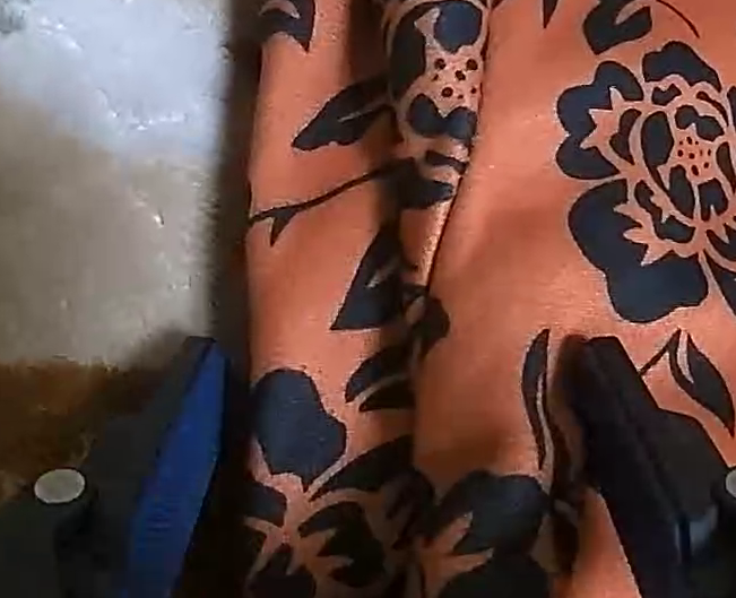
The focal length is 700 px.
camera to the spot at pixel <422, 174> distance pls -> about 5in
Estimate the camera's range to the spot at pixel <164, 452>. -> about 3in
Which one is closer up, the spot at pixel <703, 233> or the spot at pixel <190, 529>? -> the spot at pixel <190, 529>
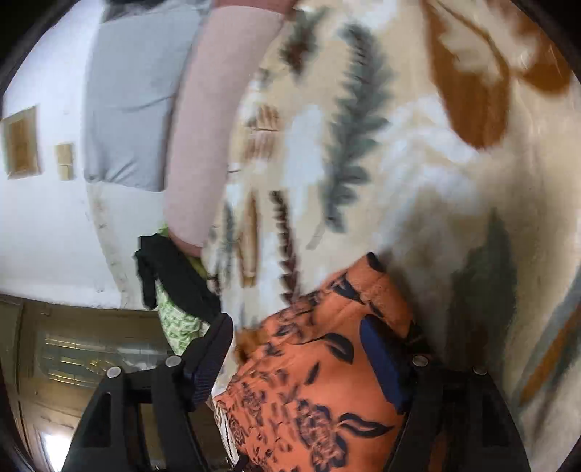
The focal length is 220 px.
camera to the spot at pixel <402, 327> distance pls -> about 4in
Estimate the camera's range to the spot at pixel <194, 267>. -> about 26in
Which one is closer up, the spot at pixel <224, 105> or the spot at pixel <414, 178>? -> the spot at pixel <414, 178>
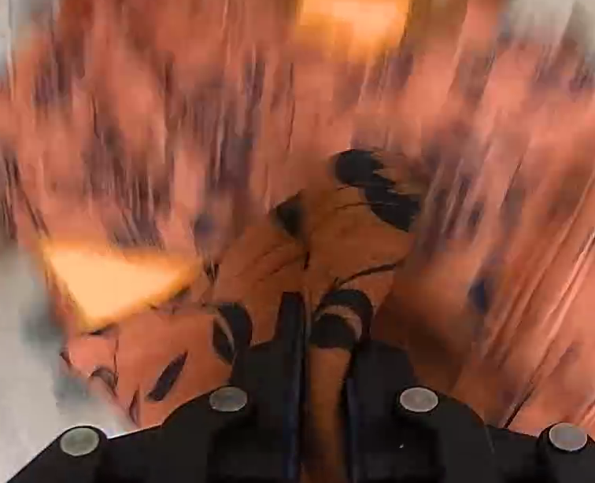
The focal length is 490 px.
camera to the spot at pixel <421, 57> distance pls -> about 10in
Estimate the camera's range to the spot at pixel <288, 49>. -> about 11in
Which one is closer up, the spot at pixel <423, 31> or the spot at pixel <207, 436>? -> the spot at pixel <207, 436>
